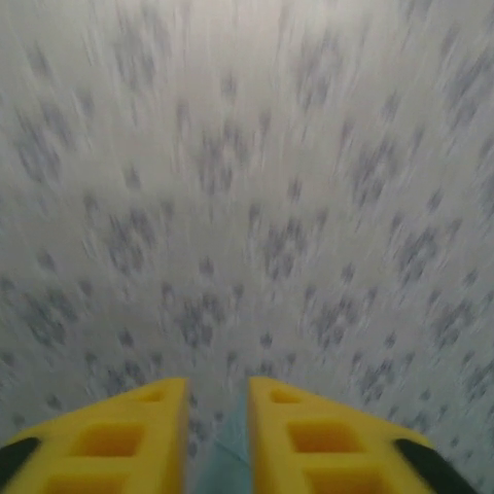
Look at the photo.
Prompt: wrist cam says up or down from the gripper axis for the t-shirt at (226, 453)?
Response: Down

Prompt: From the jaws, how far left or right is the t-shirt at (226, 453) (mm)? No need to be exact.
Response: Right by 12 mm

Prompt: How far ahead of the fingertips is the t-shirt at (226, 453), measured along the gripper's pointing direction (mm)? No need to be exact.
Response: 196 mm

